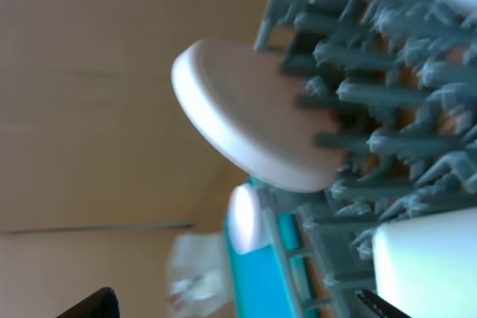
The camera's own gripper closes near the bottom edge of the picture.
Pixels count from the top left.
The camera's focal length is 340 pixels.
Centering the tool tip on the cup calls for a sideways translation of 10.8cm to the right.
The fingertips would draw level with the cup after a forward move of 4.7cm.
